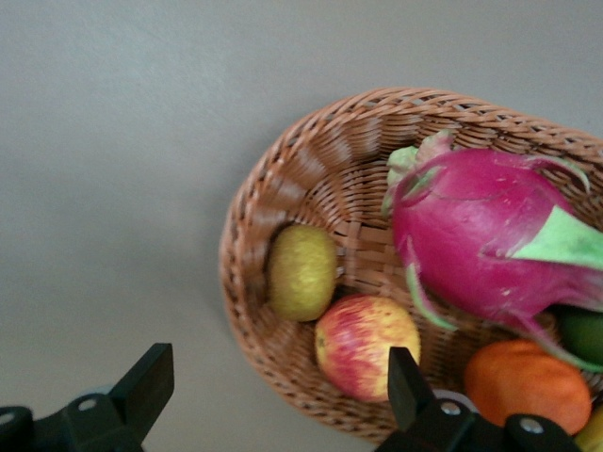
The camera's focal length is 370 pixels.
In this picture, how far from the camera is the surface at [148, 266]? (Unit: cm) 31.2 centimeters
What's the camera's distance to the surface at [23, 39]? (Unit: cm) 29.7 centimeters
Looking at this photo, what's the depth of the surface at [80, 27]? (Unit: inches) 11.6 inches
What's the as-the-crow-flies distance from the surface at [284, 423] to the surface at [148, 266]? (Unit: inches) 7.2 inches
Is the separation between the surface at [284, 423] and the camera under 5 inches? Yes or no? No
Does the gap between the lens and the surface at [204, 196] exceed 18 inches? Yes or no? No
